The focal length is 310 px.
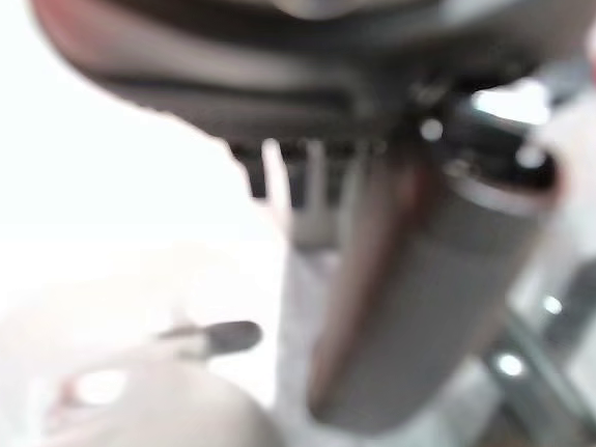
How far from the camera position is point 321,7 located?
0.143ft

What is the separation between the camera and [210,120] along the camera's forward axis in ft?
0.221

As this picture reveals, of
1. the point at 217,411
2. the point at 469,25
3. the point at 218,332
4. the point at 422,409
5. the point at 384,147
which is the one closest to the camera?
the point at 469,25

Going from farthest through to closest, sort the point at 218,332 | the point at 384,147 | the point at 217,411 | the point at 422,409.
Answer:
the point at 218,332 > the point at 217,411 > the point at 422,409 > the point at 384,147

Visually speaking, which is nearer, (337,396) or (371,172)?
(371,172)

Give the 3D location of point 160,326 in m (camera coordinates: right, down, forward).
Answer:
(-0.220, 0.165, 0.514)

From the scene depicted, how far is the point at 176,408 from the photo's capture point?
6.29 inches

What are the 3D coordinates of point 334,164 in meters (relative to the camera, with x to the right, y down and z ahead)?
(0.015, -0.024, 0.126)

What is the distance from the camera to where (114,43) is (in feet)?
0.170

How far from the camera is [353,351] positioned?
9.8 cm

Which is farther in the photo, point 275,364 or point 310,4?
point 275,364

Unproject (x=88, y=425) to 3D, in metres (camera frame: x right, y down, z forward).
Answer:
(-0.116, 0.113, 0.178)

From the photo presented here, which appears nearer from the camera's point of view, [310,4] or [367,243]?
[310,4]

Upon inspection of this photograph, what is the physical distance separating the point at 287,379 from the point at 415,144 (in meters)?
0.549

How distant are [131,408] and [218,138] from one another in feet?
0.536

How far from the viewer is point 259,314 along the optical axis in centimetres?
54.6

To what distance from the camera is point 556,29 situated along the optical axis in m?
0.043

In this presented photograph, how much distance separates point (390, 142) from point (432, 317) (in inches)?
1.83

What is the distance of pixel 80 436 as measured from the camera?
0.469 feet

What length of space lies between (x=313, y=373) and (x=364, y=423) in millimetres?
36

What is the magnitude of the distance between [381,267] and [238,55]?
5.6 centimetres

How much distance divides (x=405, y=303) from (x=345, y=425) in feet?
0.334

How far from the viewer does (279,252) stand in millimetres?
578
